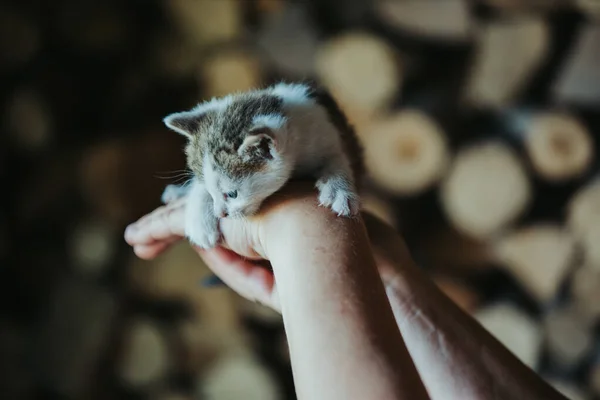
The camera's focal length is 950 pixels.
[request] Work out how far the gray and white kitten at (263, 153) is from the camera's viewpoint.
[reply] 0.569 metres.
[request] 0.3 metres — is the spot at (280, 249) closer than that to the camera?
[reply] No.
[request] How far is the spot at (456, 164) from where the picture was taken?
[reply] 0.813 metres.
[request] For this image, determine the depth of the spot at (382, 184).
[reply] 0.820 metres.
